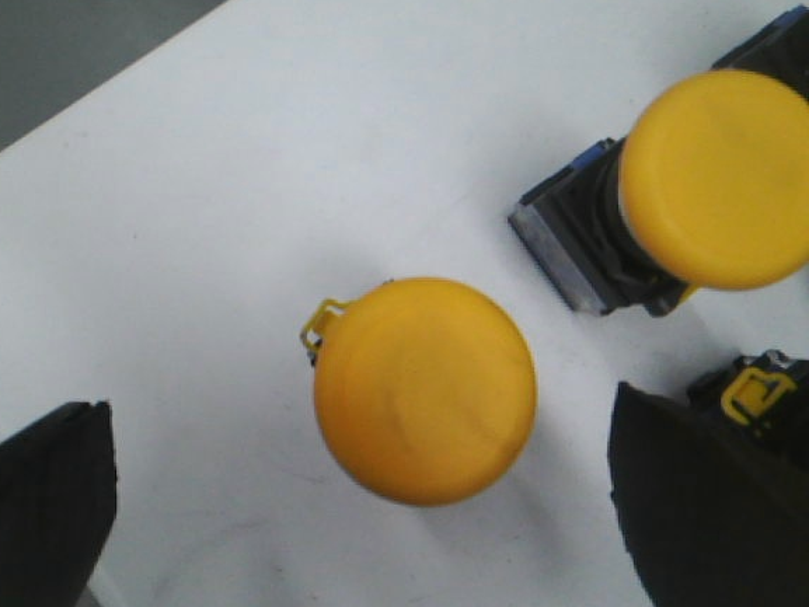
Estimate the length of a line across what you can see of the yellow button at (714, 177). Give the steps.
True size ≈ 3.7 cm
Endpoints: (714, 72), (714, 286)
Size in the image = 286 − 72 = 214 px
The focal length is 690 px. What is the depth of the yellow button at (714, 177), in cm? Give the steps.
Distance from the camera = focal length × true size / size in the image = 690 × 3.7 / 214 = 11.9 cm
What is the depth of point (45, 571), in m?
0.08
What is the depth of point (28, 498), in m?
0.08
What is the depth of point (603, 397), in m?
0.19
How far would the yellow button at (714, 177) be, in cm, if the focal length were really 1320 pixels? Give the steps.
Distance from the camera = focal length × true size / size in the image = 1320 × 3.7 / 214 = 22.8 cm
